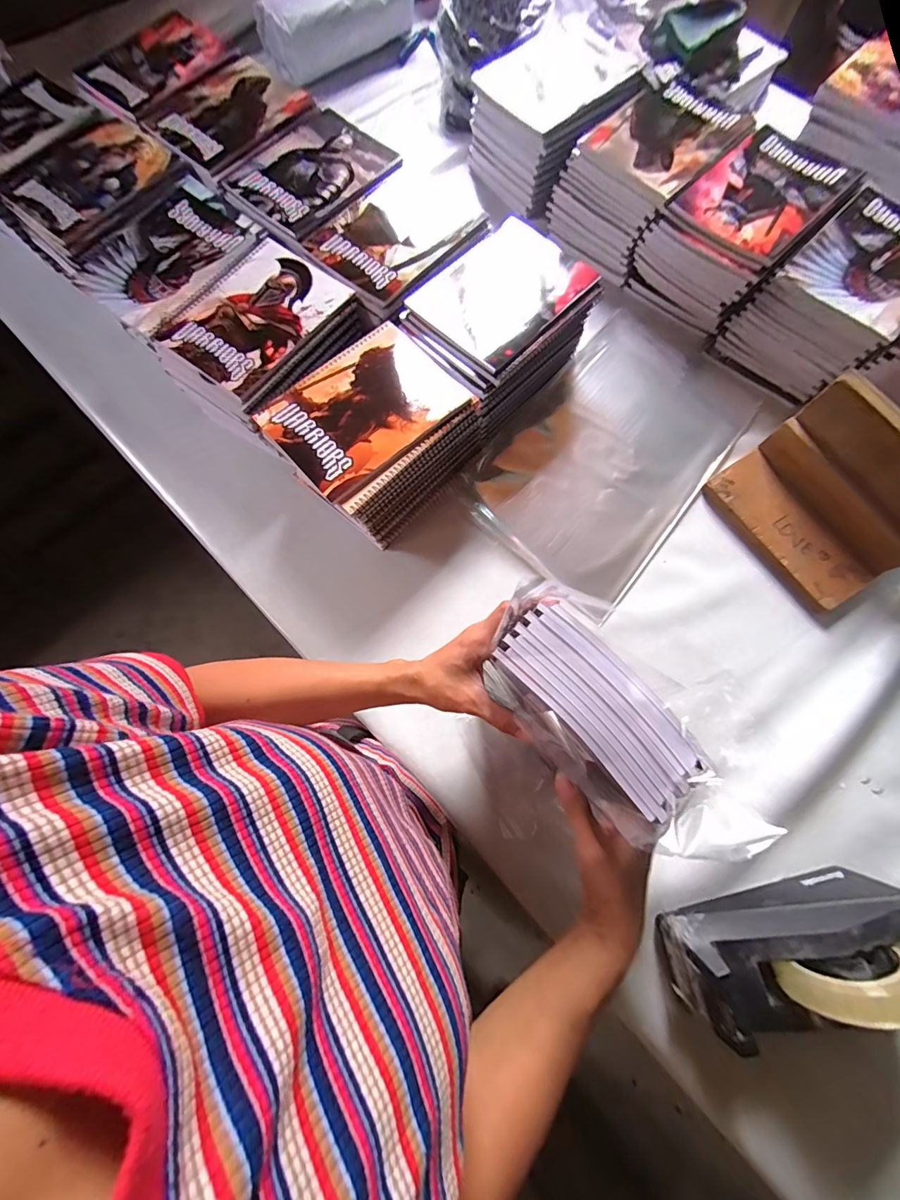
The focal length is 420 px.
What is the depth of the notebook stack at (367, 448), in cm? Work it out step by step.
Opposite edges: (312, 372), (437, 491)
Actual size ≈ 21.3 cm
Size in pixels = sqrt((437 - 312)^2 + (491 - 372)^2) = 173 px
Depth = focal length * actual size / size in pixels = 420 * 21.3 / 173 = 51.7 cm
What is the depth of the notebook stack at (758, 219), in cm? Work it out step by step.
Opposite edges: (655, 304), (810, 149)
Actual size ≈ 30.5 cm
Size in pixels = sqrt((810 - 655)^2 + (304 - 149)^2) = 219 px
Depth = focal length * actual size / size in pixels = 420 * 30.5 / 219 = 58.5 cm
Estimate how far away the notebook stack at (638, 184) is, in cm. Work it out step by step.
Opposite edges: (702, 95), (571, 255)
Actual size ≈ 30.1 cm
Size in pixels = sqrt((702 - 571)^2 + (255 - 95)^2) = 207 px
Depth = focal length * actual size / size in pixels = 420 * 30.1 / 207 = 61.1 cm
